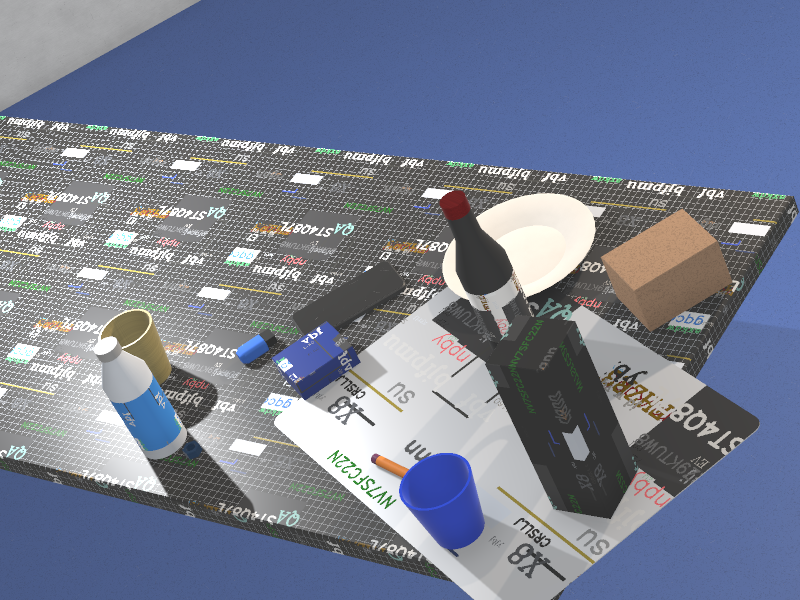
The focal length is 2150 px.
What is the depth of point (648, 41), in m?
4.133
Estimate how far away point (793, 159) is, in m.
3.709
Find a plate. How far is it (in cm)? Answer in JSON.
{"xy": [534, 239], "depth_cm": 261.5}
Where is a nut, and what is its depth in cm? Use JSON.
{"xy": [192, 449], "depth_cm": 256.4}
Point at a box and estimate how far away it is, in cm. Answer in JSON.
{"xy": [562, 415], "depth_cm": 213.5}
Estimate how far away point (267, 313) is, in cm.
271.1
